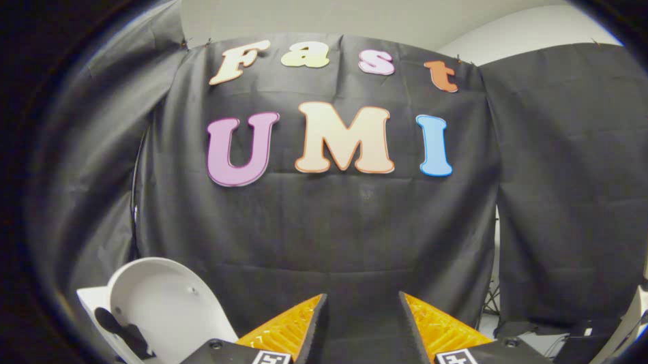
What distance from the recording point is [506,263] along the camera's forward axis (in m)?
0.759

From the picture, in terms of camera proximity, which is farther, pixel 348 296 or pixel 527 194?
pixel 527 194

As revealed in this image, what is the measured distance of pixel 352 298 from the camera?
2.126 ft

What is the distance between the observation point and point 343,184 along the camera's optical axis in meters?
0.707

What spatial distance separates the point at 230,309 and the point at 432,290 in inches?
30.32

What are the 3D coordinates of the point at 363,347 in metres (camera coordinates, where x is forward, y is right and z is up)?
(0.607, 0.113, -0.704)

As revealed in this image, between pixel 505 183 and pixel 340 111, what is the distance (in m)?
0.858

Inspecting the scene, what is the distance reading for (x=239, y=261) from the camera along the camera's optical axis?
672 mm

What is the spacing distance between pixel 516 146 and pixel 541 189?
280mm

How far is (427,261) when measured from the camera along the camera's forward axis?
0.692 meters

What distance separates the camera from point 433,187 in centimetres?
74.2

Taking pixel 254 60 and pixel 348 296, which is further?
pixel 254 60

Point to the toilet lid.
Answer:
(159, 310)

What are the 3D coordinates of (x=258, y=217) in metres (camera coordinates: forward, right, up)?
(0.697, -0.217, -0.125)

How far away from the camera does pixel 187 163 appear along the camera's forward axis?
0.723 metres

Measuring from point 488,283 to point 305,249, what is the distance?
85.9 cm

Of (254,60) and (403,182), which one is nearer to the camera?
(403,182)

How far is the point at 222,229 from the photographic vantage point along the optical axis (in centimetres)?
69.2
